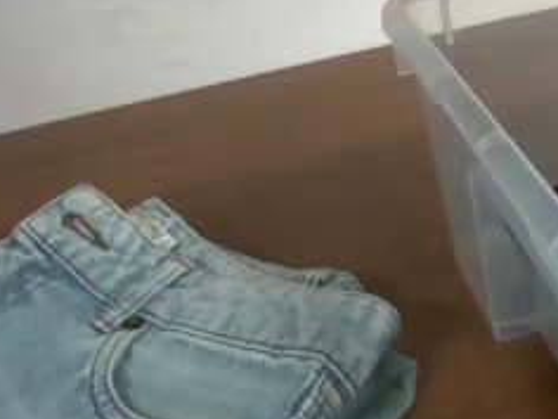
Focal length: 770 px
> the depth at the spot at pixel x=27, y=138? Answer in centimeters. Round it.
63
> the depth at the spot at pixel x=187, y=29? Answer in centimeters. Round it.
61
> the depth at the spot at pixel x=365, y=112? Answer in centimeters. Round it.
54
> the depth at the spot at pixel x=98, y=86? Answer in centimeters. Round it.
63
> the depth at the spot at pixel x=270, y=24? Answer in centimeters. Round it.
62
